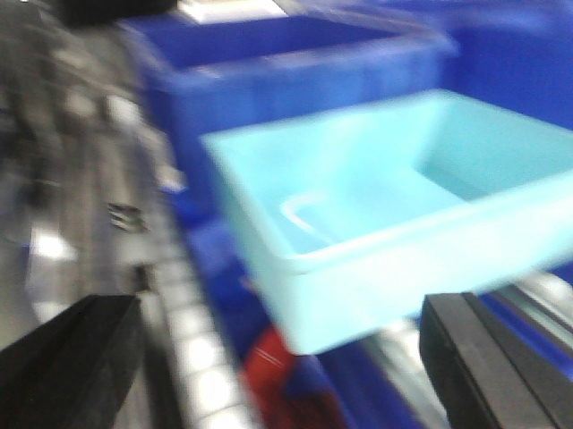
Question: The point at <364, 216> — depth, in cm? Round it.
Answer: about 50 centimeters

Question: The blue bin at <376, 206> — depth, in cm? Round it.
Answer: about 51 centimeters

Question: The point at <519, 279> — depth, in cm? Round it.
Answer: about 45 centimeters

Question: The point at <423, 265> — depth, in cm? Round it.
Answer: about 34 centimeters

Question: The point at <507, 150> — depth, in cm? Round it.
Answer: about 48 centimeters

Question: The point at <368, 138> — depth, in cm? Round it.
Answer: about 53 centimeters

